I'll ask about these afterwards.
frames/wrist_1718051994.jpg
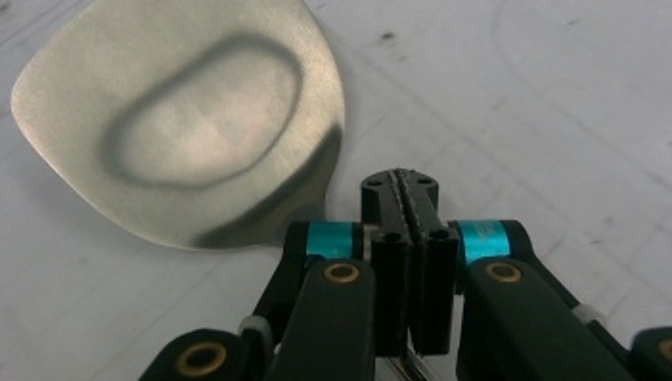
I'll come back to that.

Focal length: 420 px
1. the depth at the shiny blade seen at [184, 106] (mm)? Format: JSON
{"answer_mm": 132}
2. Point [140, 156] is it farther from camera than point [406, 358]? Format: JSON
{"answer": true}
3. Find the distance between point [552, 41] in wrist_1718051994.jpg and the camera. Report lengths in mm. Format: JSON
{"answer_mm": 127}
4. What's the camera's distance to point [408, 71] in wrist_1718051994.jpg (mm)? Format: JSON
{"answer_mm": 129}
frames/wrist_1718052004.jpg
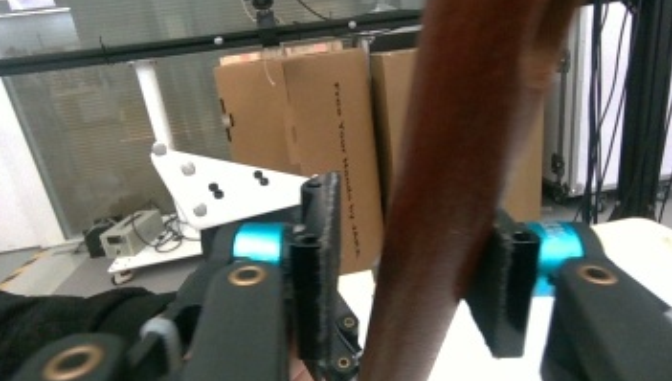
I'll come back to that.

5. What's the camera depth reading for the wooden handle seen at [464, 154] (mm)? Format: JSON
{"answer_mm": 69}
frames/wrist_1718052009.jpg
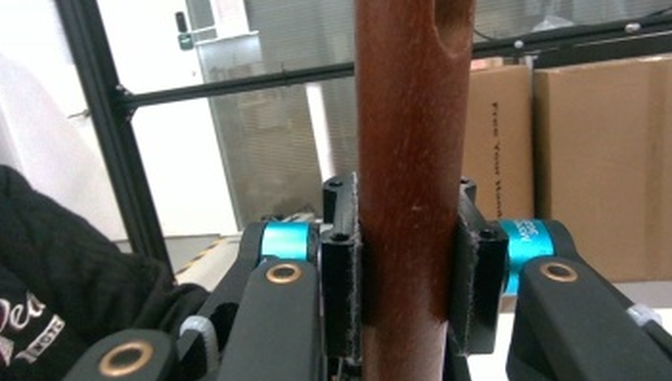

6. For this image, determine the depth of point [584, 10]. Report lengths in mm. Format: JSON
{"answer_mm": 2150}
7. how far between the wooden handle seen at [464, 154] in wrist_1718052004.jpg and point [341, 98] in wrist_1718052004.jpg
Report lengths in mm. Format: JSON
{"answer_mm": 1498}
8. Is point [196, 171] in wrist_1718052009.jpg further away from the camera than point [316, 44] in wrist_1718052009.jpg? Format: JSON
{"answer": true}
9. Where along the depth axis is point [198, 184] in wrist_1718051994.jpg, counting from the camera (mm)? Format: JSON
{"answer_mm": 123}
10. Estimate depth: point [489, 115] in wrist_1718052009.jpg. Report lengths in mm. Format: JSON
{"answer_mm": 1399}
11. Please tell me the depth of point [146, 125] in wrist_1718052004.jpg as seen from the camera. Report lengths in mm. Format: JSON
{"answer_mm": 2355}
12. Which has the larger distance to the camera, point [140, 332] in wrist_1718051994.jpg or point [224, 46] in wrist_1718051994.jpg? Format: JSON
{"answer": "point [224, 46] in wrist_1718051994.jpg"}
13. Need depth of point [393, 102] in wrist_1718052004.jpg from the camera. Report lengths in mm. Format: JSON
{"answer_mm": 1726}
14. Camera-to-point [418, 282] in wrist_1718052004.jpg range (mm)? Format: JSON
{"answer_mm": 86}
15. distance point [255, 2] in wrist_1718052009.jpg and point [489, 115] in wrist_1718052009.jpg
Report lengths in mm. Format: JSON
{"answer_mm": 1693}
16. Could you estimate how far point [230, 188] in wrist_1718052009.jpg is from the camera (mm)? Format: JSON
{"answer_mm": 2806}
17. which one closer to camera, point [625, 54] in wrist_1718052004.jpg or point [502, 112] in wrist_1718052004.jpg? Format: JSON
{"answer": "point [502, 112] in wrist_1718052004.jpg"}
